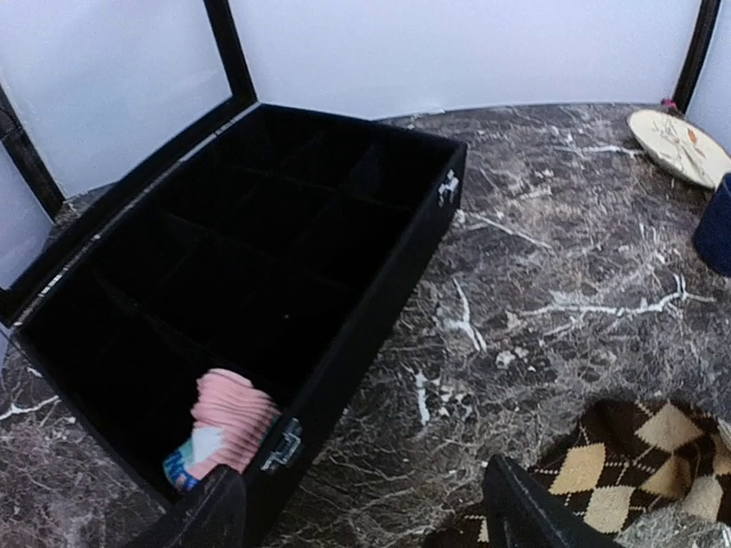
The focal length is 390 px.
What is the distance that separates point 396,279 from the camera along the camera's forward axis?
0.265 m

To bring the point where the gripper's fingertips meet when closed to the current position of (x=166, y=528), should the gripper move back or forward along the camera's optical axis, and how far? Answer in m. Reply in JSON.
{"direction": "back", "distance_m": 0.034}

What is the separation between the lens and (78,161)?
0.467 metres

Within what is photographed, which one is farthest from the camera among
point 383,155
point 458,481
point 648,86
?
point 648,86

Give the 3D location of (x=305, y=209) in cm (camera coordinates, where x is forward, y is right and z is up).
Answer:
(34.2, -4.5, 5.8)

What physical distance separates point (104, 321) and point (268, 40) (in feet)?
1.208

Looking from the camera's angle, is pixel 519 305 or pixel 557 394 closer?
pixel 557 394

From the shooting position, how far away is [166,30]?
37.1 centimetres

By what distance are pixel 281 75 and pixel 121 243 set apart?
29.7 cm

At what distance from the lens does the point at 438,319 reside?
0.304 metres

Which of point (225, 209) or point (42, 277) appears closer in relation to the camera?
point (42, 277)

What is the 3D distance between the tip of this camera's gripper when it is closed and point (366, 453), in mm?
165

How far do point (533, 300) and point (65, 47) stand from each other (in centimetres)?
60.3

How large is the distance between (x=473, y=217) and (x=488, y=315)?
4.59 inches

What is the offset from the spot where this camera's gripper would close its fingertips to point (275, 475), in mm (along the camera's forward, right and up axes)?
(98, -45, -55)

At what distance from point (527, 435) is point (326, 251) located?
207 mm

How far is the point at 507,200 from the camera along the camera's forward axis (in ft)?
1.270

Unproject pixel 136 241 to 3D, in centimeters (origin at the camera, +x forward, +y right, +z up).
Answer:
(31.5, -19.8, 3.1)

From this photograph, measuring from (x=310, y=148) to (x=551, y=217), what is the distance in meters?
0.256

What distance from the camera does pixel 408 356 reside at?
0.286 meters

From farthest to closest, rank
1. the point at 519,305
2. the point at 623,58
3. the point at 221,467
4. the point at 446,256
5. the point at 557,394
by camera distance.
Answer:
the point at 623,58 > the point at 446,256 > the point at 519,305 > the point at 557,394 > the point at 221,467

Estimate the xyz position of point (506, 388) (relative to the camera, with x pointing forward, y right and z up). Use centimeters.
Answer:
(26.1, 10.8, -8.2)

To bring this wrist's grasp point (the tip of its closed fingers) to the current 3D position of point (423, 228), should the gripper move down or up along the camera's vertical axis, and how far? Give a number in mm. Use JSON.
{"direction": "up", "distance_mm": 86}

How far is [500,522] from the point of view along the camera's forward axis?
0.077m

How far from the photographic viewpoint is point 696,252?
321mm

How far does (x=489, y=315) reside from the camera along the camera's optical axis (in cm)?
30.1
